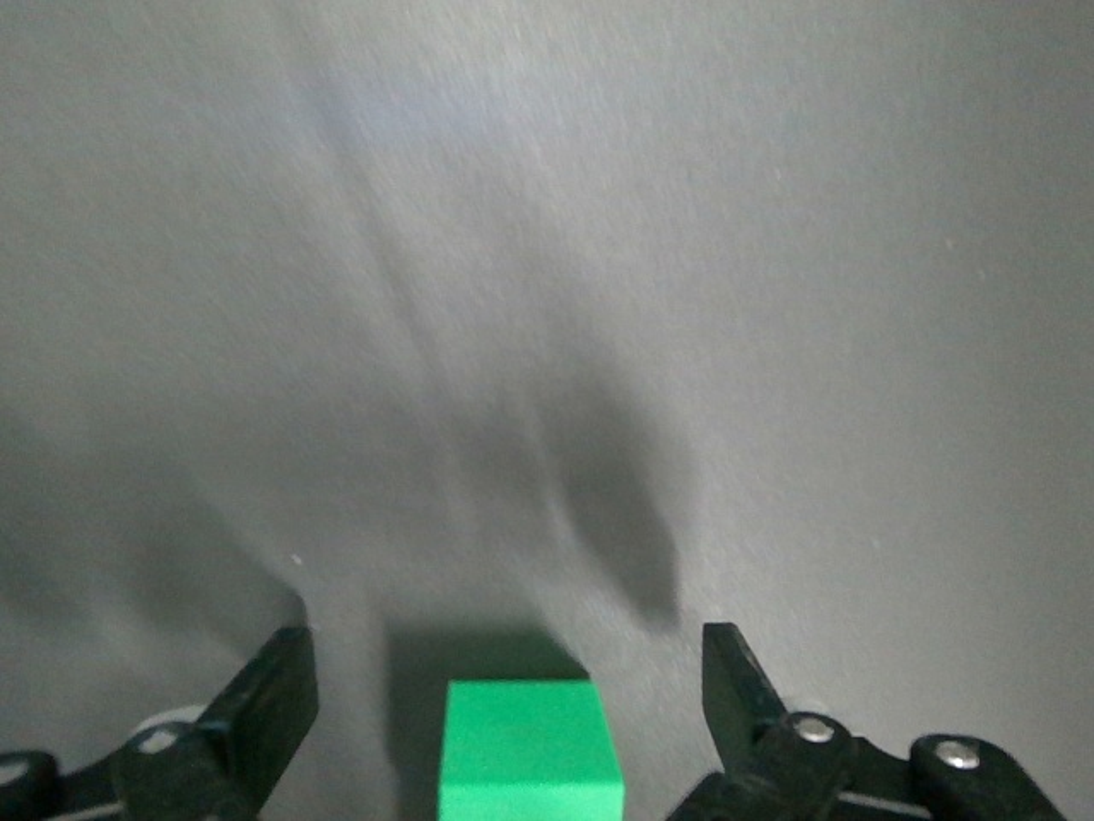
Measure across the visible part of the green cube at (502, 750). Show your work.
Physical span ≈ 3.5 cm
Opposite edges: (441, 750), (614, 750)
Span in pixels = 614 - 441 = 173 px
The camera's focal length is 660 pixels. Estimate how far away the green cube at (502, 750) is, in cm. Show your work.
Depth = focal length * physical span / span in pixels = 660 * 3.5 / 173 = 13.4 cm
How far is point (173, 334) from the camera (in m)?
0.14
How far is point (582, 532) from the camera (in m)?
0.16
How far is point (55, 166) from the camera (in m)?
0.13
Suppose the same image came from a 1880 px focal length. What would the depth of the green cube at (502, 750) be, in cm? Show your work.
Depth = focal length * physical span / span in pixels = 1880 * 3.5 / 173 = 38.0 cm
